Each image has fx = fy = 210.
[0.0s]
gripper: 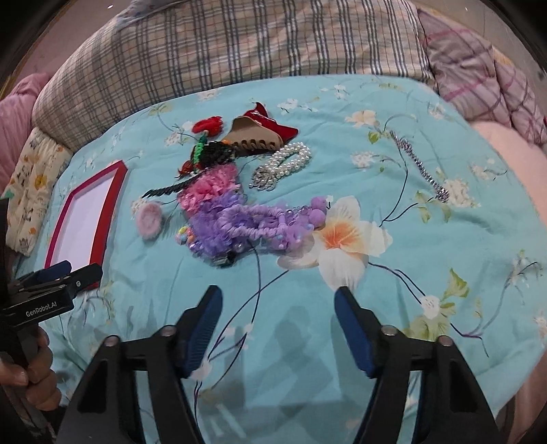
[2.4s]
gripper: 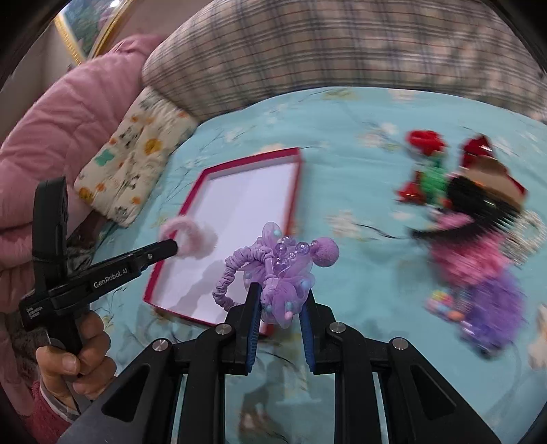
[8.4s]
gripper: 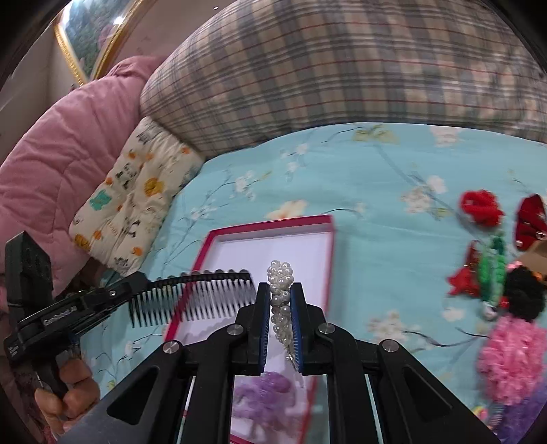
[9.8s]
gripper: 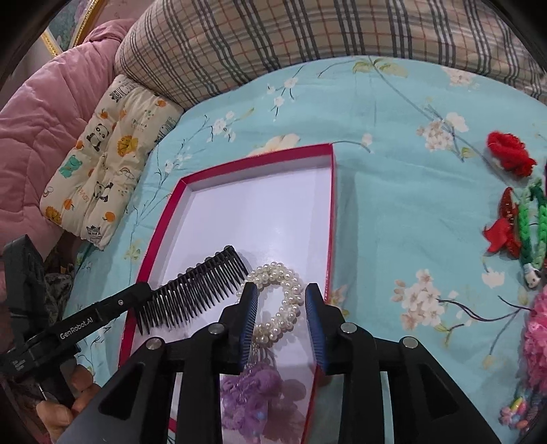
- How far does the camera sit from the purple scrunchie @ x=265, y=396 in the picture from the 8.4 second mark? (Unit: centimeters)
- 15.4 cm
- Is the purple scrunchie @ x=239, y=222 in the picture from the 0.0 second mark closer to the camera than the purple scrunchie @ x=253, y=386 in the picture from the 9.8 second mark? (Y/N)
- N
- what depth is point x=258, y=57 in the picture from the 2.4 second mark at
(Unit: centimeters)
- 36.6 cm
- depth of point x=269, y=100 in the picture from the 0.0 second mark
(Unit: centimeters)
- 37.0 cm
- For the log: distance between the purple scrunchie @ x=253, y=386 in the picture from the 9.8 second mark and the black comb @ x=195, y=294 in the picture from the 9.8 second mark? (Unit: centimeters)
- 11.2 cm
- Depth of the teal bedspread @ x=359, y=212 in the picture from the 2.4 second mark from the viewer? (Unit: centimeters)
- 25.5 cm
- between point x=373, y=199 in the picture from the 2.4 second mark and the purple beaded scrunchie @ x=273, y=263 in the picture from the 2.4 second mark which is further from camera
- Point x=373, y=199 in the picture from the 2.4 second mark
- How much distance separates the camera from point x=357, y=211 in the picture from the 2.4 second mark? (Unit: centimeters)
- 25.6 cm
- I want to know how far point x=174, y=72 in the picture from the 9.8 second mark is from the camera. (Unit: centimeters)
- 33.8 cm
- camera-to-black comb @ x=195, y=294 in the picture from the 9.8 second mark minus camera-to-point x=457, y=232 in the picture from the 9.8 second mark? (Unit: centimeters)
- 6.0 cm
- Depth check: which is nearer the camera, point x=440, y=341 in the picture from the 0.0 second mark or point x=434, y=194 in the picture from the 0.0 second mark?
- Point x=440, y=341 in the picture from the 0.0 second mark
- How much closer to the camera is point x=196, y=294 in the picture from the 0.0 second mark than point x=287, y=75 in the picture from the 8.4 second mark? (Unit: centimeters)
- 12.9 cm
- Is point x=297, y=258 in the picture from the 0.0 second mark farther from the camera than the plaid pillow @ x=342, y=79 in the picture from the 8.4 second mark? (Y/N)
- N
